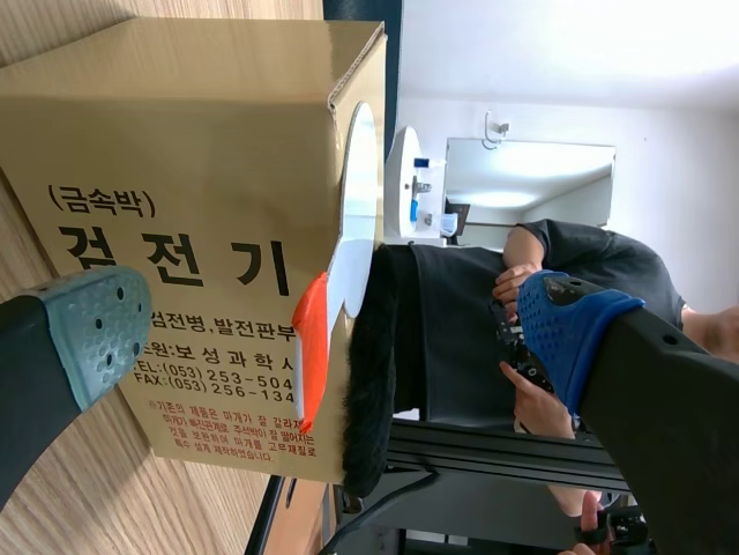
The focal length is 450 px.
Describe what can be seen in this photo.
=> A brown cardboard box printed with Korean text sits on a wood-grain surface, with a shiny rounded object with an orange-red part and something black and fuzzy beside it. Two gripper fingers with textured tips reach in from the sides. In the background, a person in dark clothing holds a black device, near a sink and a mirror on a white wall.
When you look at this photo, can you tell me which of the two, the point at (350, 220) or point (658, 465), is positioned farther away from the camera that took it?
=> the point at (350, 220)
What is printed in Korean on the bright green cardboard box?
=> The cardboard box is brown, not green, and its large Korean print reads 검전기.
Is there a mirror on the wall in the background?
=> Yes, there is.
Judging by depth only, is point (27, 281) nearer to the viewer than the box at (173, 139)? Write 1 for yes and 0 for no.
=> 0
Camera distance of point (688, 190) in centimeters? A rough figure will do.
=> 239 cm
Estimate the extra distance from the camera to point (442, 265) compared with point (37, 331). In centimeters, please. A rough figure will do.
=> 87 cm
